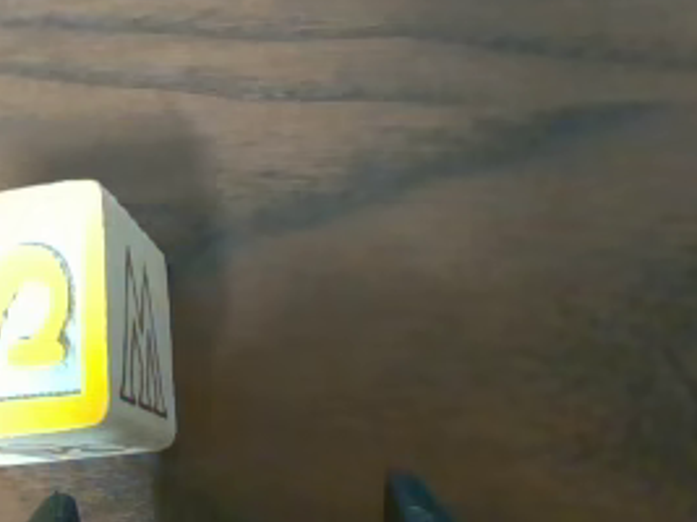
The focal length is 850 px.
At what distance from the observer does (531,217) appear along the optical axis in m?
0.127

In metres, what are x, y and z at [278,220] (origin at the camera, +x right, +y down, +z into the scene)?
(-0.011, -0.006, 0.128)

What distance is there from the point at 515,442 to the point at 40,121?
0.089 meters

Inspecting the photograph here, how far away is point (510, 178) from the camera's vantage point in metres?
0.129

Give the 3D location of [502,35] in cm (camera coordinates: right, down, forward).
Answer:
(2.3, -3.5, 13.6)

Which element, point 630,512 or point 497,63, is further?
point 497,63

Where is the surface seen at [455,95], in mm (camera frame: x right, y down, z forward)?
(16, -25, 133)

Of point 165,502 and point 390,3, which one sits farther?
point 390,3

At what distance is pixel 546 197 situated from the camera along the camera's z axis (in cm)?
12.8

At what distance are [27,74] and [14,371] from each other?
0.068m

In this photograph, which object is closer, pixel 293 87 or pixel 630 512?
pixel 630 512

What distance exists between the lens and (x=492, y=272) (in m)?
0.124

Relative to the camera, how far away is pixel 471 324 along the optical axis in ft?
0.401

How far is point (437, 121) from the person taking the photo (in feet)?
0.434

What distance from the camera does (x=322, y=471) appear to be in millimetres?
117

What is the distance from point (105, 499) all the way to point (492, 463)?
0.053 metres

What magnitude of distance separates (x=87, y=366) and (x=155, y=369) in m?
0.020

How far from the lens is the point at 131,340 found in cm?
10.1

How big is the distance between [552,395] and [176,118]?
7.0 cm

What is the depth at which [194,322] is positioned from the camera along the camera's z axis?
0.124 m
